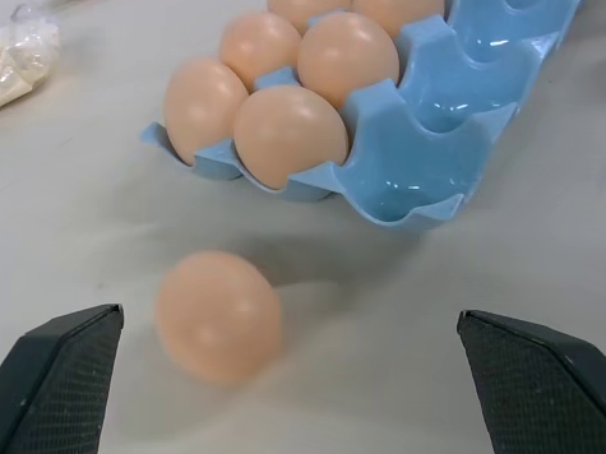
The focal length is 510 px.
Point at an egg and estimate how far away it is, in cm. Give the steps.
Position in the image: (207, 93)
Opposite edges: (166, 129), (238, 79)
Apparent size = sqrt((238 - 166)**2 + (129 - 79)**2) = 88 px
Actual size ~ 3.6 cm
Distance from the camera = focal length * actual size / apparent size = 510 * 3.6 / 88 = 20.9 cm
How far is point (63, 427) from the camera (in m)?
0.071
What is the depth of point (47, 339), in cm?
7.5
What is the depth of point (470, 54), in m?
0.213
